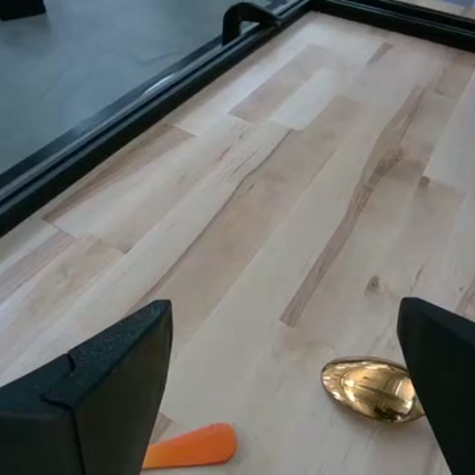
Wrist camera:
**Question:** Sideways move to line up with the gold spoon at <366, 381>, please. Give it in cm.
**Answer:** Right 6.5 cm

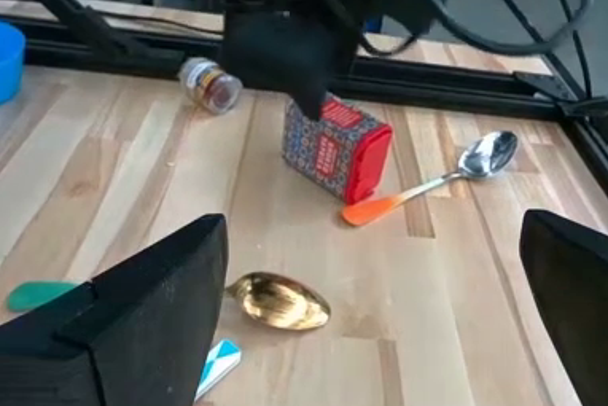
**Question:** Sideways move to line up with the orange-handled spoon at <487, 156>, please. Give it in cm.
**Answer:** Right 12.8 cm

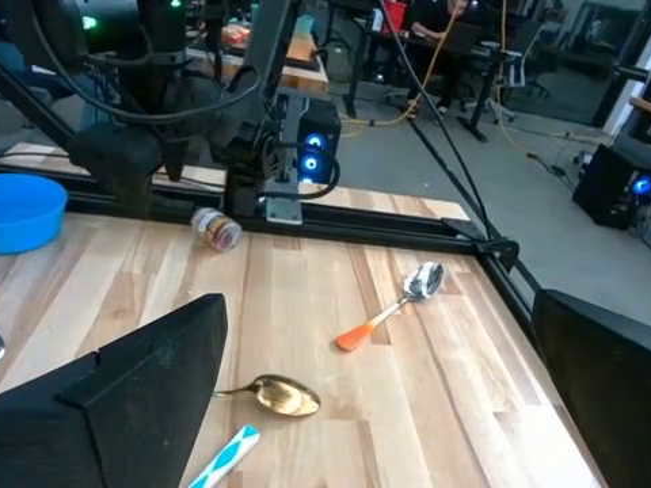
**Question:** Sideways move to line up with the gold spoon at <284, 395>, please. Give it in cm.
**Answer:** Left 6.9 cm

